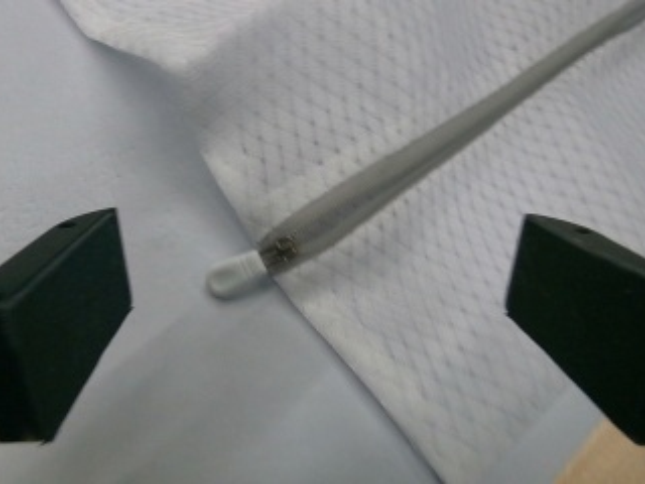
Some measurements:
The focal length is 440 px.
- camera depth of point (365, 245) (inches): 6
- point (202, 319) ↔ point (464, 432) distance (inches): 3
- true distance point (130, 337) to point (176, 261) (inches): 1
- point (176, 261) camera depth (inches): 5
